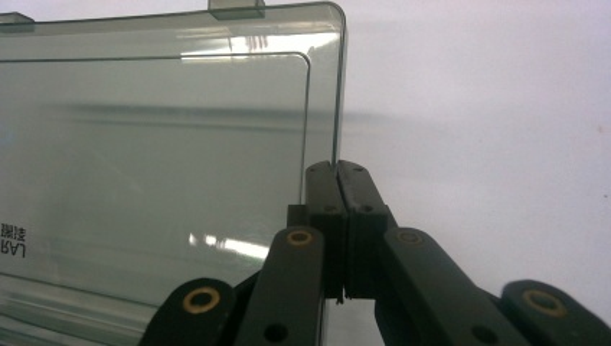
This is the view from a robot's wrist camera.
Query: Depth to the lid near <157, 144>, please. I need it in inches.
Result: I'd estimate 7.3 inches.
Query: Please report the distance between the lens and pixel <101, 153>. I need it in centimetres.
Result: Its depth is about 19.4 centimetres.
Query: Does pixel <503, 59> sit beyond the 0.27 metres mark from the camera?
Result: No
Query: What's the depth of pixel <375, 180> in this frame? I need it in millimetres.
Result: I'd say 157 millimetres.
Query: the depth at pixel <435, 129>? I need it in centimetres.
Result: Around 15.7 centimetres.
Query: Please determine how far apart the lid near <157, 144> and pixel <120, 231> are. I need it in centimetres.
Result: Somewhere around 5.4 centimetres.
